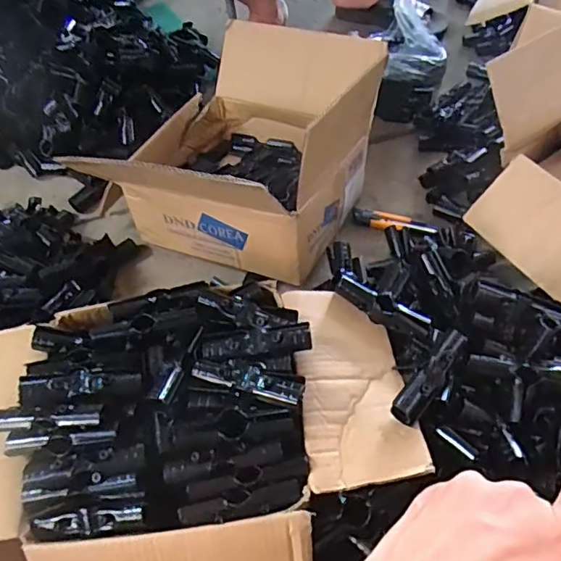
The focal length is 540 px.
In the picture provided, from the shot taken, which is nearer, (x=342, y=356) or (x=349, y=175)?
(x=342, y=356)

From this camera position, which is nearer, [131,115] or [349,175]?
[349,175]

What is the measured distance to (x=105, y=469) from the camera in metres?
0.58

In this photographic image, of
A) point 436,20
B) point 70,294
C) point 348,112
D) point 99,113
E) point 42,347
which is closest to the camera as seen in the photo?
point 42,347

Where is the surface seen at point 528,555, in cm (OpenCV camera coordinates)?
(10.0, 11.1, 21.8)

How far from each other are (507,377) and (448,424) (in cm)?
10.2

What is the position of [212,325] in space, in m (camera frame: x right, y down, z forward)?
(-0.087, 0.057, 0.686)

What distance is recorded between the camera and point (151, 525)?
1.873ft

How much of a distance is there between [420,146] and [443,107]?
119 millimetres

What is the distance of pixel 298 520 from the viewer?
570 mm

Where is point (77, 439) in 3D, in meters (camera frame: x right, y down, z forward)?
(-0.218, 0.171, 0.582)

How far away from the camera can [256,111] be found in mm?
1008

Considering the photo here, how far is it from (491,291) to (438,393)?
15.8 cm

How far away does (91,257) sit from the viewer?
0.90 m

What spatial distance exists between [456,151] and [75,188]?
730 millimetres

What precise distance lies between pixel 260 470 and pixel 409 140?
2.624 ft

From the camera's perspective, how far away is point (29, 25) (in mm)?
1301

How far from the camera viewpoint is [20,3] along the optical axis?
1.30 metres

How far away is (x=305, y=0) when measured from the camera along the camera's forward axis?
58.19 inches

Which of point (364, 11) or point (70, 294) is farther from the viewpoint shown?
point (364, 11)

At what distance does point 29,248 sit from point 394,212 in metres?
0.63

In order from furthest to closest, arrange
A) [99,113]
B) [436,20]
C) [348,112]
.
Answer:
[436,20] > [99,113] > [348,112]

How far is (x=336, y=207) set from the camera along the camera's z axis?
2.842 feet
